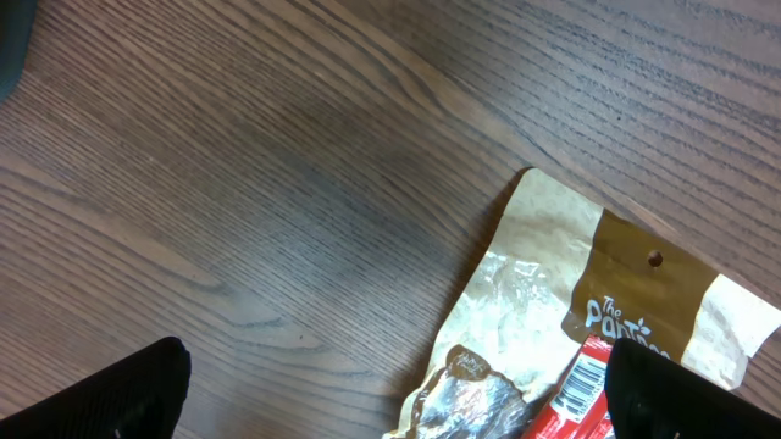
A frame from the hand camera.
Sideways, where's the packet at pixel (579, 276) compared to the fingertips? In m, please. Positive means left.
-0.089
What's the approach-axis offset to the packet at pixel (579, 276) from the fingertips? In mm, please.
85
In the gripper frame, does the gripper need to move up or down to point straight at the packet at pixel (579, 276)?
down
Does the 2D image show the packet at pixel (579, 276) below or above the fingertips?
above
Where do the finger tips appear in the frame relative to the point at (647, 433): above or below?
above
